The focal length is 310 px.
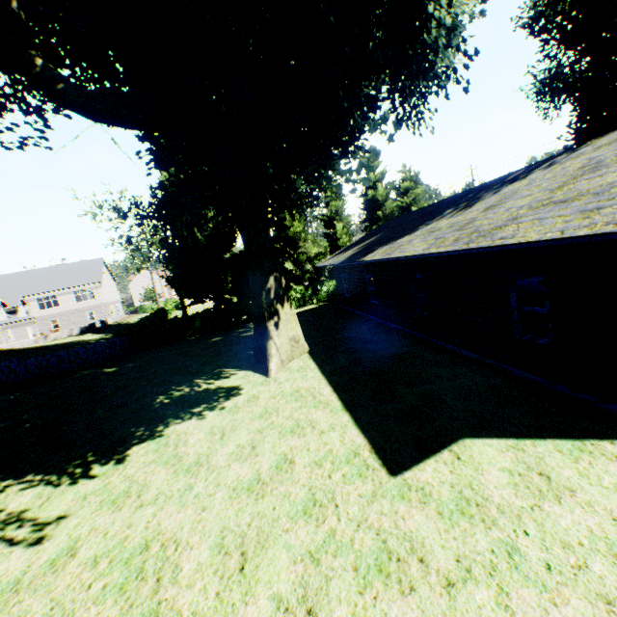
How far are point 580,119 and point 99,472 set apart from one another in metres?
32.2

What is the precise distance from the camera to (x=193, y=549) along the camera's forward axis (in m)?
4.88

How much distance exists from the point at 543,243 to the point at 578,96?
28.2 m

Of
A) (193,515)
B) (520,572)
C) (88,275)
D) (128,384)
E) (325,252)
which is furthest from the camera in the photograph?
(88,275)

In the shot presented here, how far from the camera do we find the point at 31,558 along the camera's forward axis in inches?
213

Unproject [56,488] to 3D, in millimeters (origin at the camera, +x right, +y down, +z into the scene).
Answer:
(-6091, 4344, 7453)

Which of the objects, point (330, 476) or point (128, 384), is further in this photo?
point (128, 384)

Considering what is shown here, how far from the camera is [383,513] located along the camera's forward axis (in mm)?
4809

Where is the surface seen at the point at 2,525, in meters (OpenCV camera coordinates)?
(-6.43, 4.56, 6.48)

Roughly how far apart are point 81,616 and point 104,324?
51.5 metres

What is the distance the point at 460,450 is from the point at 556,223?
4.43 m

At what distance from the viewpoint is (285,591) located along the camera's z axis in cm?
396

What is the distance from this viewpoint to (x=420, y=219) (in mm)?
15086

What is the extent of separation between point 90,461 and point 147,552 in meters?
4.78

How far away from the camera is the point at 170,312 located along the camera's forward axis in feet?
159

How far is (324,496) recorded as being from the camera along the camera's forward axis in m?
5.39

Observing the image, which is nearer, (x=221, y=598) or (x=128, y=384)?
(x=221, y=598)

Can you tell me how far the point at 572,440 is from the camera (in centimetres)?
548

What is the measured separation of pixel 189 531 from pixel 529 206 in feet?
31.4

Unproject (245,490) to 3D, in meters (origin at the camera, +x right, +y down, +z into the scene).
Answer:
(-1.22, 3.53, 5.98)

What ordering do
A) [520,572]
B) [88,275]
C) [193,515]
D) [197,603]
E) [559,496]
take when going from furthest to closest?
[88,275], [193,515], [559,496], [197,603], [520,572]

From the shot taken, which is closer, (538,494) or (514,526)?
(514,526)

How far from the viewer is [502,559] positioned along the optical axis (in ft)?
12.4
